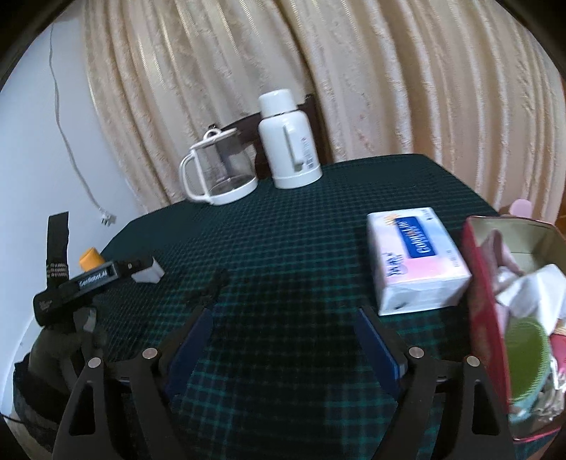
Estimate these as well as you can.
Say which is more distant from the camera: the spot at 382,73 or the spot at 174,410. The spot at 382,73
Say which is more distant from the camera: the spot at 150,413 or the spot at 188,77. The spot at 188,77
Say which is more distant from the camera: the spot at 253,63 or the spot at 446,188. The spot at 253,63
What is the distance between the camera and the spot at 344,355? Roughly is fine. 7 inches
